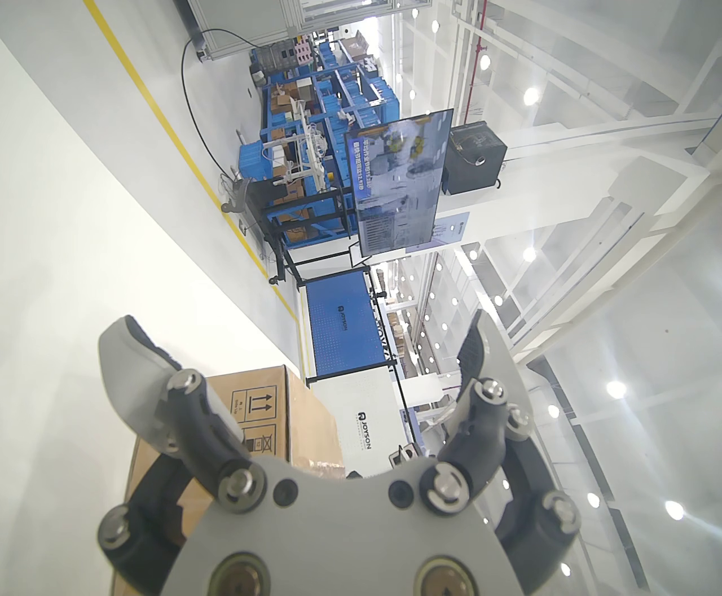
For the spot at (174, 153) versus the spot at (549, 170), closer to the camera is the spot at (174, 153).
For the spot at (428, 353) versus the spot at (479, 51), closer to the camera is the spot at (479, 51).
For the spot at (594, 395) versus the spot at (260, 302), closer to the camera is the spot at (260, 302).
